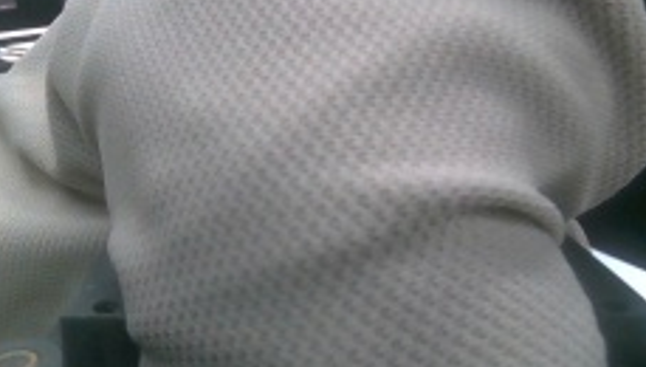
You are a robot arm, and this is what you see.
- How far is the point at (269, 23) from the cloth located at (339, 201) in cm? A rough figure will do. Number only.
= 2
- what's the real distance the point at (385, 103) to the point at (114, 60)
I need it in cm. A rough figure will do. Number only.
= 4
- Tell me the distance from the viewpoint to the cloth located at (339, 201). I need it in cm. A rough figure will do. Number only.
= 7
